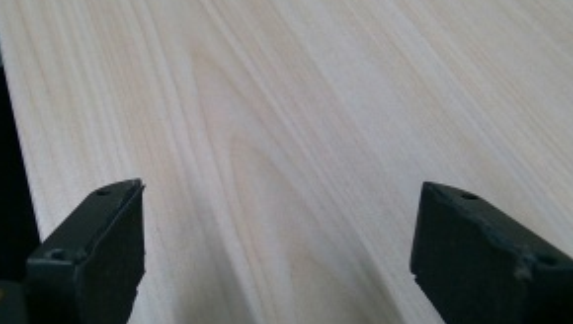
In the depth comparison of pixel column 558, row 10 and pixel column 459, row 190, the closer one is pixel column 459, row 190.
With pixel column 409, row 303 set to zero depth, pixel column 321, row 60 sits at 4.0 centimetres.
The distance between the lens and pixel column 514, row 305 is 6.9 centimetres.
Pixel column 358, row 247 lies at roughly 12.7 centimetres from the camera.
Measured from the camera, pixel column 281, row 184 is 13.6 centimetres away.
